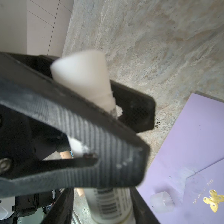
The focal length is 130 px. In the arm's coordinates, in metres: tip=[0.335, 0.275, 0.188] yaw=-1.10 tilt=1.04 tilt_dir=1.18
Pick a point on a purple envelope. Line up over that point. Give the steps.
Purple envelope: at (215, 145)
Going straight down, the gripper lands at: (172, 171)
Error right in the image ≈ 0.058 m
Error up in the image ≈ 0.036 m
Image right, in the arm's axes = (cos(yaw), sin(yaw)) = (cos(-1.10), sin(-1.10)) = (0.454, -0.891)
Image up, in the arm's axes = (-sin(yaw), cos(yaw)) = (0.891, 0.454)
Move = error right * image right + error up * image up = 0.058 * (0.454, -0.891) + 0.036 * (0.891, 0.454) = (0.058, -0.035) m
New position = tip + move = (0.335, 0.275) + (0.058, -0.035) = (0.393, 0.240) m
Length of the move = sqrt(0.058^2 + (-0.035)^2) = 0.068 m
Lined up to begin with (within 0.02 m)? 0.068 >= 0.02, so no
